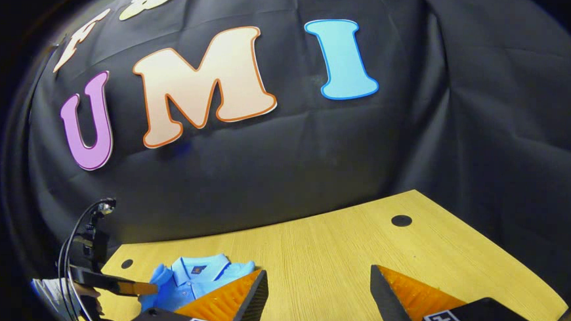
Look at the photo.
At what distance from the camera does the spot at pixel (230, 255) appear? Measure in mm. 462mm.
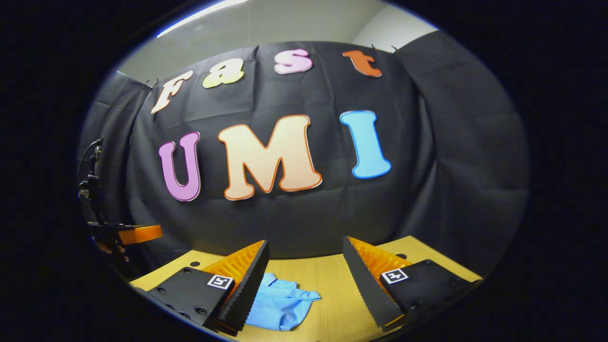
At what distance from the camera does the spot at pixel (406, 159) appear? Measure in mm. 542mm.
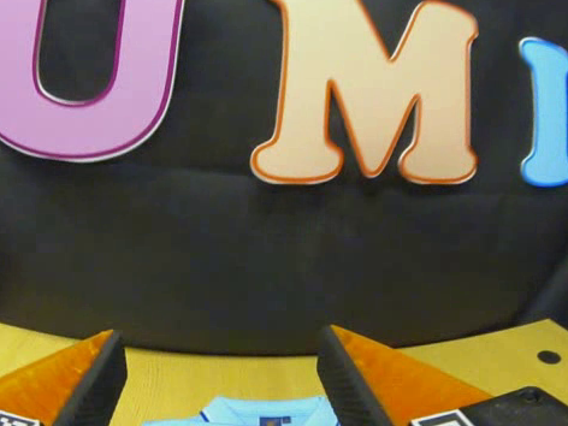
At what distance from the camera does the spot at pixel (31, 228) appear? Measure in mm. 419mm.
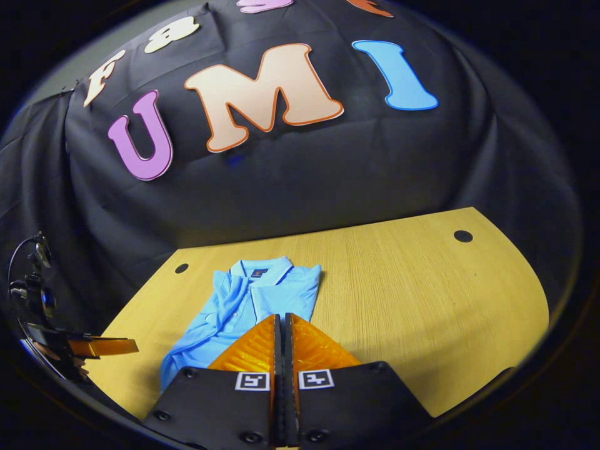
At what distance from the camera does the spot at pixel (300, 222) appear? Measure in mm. 574mm.
